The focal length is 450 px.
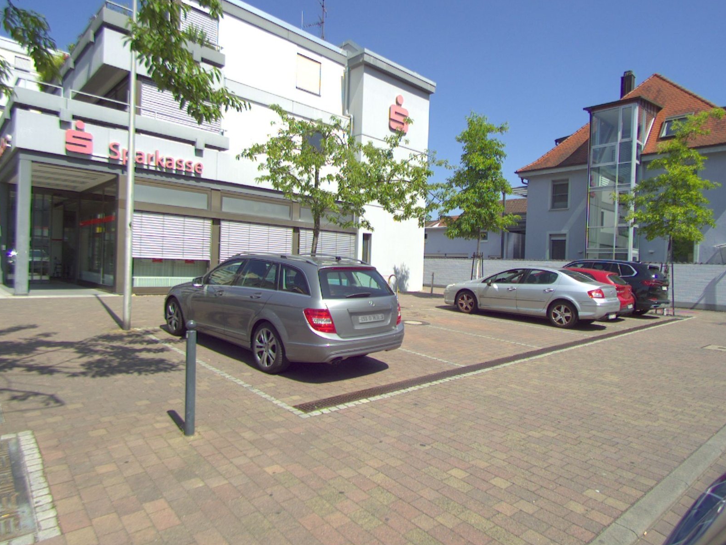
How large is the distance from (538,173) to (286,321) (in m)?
25.7

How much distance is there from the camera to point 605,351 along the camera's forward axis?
26.6ft

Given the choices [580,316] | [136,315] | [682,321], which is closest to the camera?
[136,315]

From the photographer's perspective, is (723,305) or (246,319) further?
(723,305)

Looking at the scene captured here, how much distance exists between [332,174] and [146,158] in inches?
249

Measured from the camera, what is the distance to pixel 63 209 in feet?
58.4

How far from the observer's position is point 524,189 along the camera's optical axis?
31.0m

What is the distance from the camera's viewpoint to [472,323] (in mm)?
10823

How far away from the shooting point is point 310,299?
5.23 meters

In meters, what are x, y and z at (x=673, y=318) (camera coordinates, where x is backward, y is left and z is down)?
(-14.45, -9.76, 1.39)

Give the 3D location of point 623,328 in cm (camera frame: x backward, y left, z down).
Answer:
(-1134, -643, 134)

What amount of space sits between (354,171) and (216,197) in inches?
253

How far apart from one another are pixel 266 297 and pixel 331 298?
1.01m

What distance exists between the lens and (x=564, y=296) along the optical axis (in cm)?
1117

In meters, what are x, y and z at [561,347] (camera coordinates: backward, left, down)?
(-8.29, -3.58, 1.31)

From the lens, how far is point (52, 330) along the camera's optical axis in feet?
24.0

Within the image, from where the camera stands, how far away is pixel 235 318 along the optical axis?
612 cm

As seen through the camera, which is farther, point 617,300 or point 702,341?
point 617,300

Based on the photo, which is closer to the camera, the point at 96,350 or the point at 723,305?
the point at 96,350

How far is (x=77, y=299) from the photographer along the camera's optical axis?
1093 cm

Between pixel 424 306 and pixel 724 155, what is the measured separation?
1775 cm

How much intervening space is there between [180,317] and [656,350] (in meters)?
8.45

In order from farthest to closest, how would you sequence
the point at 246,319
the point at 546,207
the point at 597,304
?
the point at 546,207
the point at 597,304
the point at 246,319
